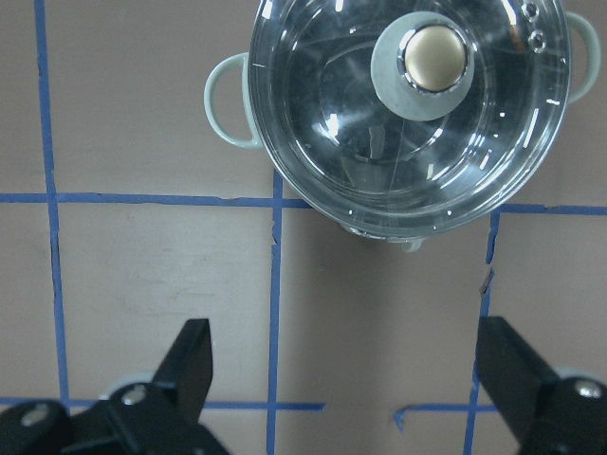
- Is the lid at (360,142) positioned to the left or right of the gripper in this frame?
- Right
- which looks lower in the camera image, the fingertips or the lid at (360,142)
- The fingertips
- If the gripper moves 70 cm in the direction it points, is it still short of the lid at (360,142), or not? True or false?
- False
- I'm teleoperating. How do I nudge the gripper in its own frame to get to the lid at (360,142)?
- Right by 3.0 cm; up by 6.1 cm; forward by 29.5 cm
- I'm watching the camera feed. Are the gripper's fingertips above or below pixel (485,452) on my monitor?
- Above
